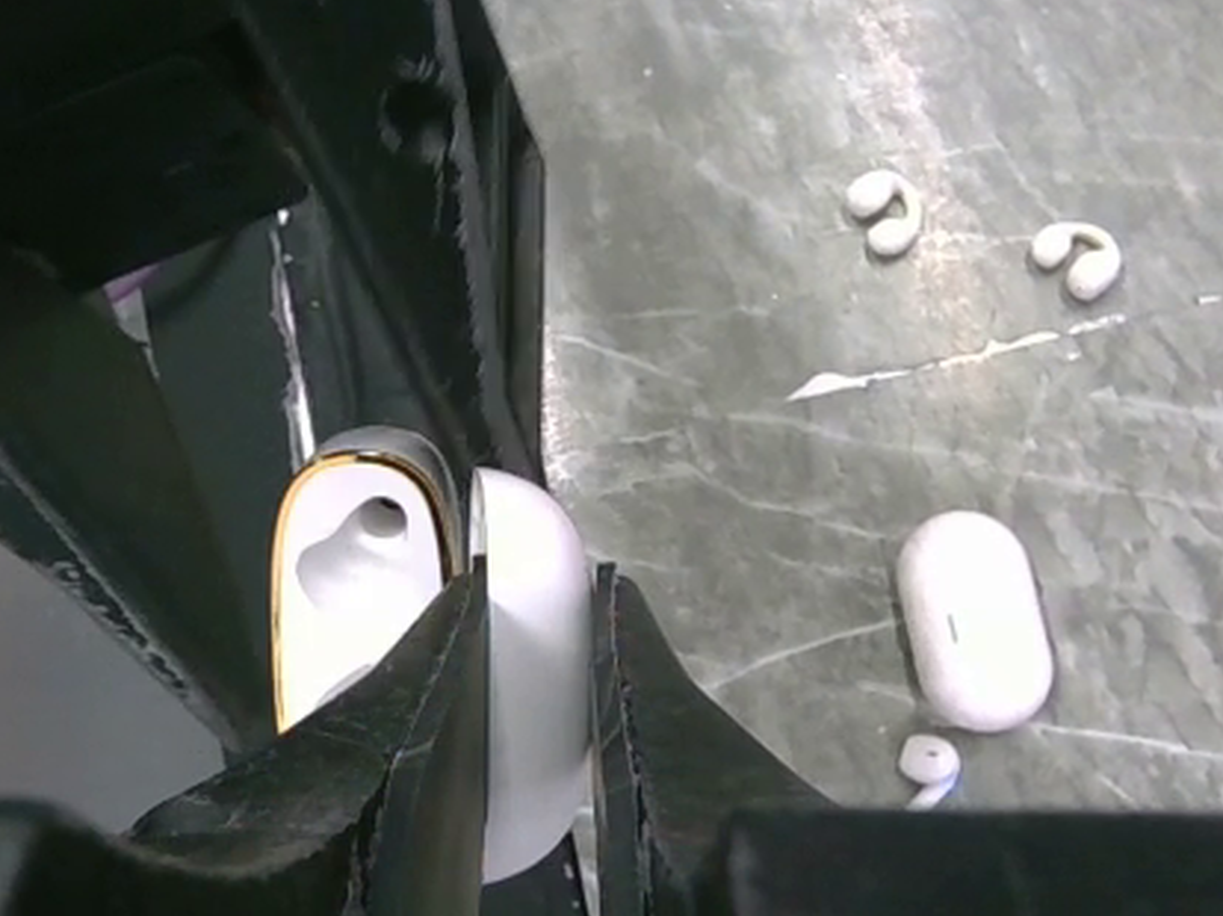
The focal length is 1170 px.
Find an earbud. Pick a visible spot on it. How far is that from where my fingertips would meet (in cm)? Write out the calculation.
Where the fingertips would meet: pixel (540, 605), depth ≈ 14.9 cm
Earbud: pixel (1097, 267), depth ≈ 36.3 cm
Forward = object depth - fingertip depth = 36.3 - 14.9 = 21.4 cm
Right of the fingertips ≈ 16.7 cm
Down from the fingertips ≈ -7.9 cm
Total distance = √(forward² + right² + down²) = √(21.4² + 16.7² + (-7.9)²) = 28.3 cm
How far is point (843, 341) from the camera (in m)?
0.39
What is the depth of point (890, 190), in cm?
37.8
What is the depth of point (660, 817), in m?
0.07
